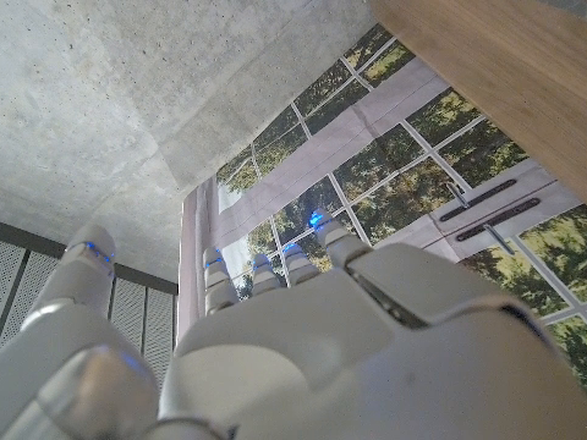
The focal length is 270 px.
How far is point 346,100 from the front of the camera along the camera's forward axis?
83.3 cm

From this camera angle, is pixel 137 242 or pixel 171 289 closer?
pixel 137 242

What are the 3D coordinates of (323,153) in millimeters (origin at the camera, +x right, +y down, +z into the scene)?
(78, -170, 786)

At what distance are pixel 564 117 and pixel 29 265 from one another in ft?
5.193

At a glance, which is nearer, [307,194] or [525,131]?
[525,131]

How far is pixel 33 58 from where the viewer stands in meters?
0.677

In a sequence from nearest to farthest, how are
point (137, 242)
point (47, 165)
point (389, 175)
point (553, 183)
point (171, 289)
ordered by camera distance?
point (553, 183)
point (389, 175)
point (47, 165)
point (137, 242)
point (171, 289)

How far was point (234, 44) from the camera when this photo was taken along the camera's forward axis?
82.0 cm

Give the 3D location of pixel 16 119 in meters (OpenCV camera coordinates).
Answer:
(-0.871, -0.293, 0.757)

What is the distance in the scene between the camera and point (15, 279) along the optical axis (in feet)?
3.070

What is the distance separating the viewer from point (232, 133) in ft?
3.355

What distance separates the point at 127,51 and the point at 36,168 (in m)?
0.542

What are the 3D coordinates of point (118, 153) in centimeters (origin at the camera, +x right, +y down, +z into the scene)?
(-64.7, -22.6, 93.3)

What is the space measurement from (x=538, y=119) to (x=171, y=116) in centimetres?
91.7

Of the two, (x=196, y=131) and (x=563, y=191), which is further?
(x=196, y=131)

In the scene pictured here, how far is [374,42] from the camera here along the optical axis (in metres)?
0.873

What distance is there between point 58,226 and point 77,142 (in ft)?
1.477

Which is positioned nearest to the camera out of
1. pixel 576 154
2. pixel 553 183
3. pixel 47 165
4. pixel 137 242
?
pixel 576 154

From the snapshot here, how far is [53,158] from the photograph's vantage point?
87.2 cm

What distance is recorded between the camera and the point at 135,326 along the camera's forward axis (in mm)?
1302

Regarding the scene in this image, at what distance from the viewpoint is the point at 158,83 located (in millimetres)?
823

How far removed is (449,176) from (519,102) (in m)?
0.144

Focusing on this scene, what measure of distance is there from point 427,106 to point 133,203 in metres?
1.092
